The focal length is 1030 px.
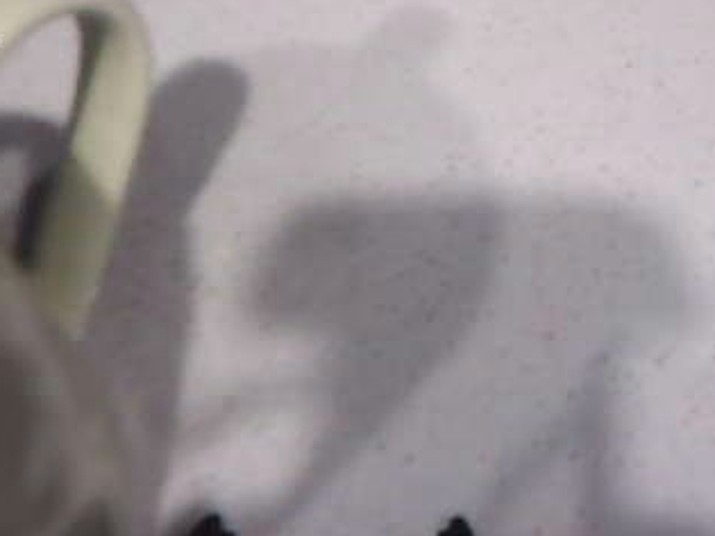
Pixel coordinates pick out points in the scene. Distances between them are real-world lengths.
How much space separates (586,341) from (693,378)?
0.065ft

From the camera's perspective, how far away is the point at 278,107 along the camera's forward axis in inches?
8.74

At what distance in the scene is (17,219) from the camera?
0.710ft

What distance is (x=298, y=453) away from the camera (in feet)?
0.615

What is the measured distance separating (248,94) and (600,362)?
9.5cm

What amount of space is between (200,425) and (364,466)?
0.101 ft

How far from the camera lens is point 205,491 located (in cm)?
18.7

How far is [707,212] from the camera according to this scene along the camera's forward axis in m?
0.197

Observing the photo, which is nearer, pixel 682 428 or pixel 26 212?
pixel 682 428

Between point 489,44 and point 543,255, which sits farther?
point 489,44

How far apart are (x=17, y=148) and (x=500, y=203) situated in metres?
0.104

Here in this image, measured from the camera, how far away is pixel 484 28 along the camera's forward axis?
0.225 meters

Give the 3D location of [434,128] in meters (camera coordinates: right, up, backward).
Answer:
(0.016, 0.029, -0.215)

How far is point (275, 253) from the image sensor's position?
0.675ft

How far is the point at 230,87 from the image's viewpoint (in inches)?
8.91

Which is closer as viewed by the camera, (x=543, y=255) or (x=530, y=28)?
(x=543, y=255)

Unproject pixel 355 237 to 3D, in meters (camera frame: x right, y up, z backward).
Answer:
(0.000, 0.006, -0.205)

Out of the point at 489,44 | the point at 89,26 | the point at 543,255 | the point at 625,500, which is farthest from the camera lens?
the point at 489,44

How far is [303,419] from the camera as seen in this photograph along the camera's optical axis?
0.624ft

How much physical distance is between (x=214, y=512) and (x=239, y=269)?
0.151 feet

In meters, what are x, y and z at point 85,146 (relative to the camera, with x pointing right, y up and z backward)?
(-0.041, 0.019, -0.160)

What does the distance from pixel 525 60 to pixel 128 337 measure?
10.0 cm

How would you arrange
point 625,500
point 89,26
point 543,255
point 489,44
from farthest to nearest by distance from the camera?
point 489,44, point 543,255, point 625,500, point 89,26
